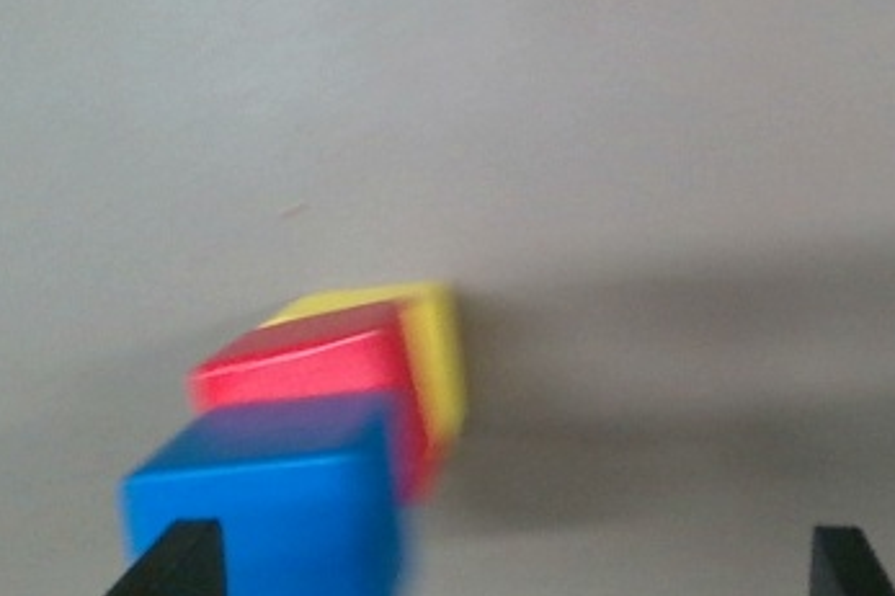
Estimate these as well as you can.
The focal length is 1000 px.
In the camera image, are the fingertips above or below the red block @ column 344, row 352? below
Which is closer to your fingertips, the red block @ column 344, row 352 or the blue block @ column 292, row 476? blue block
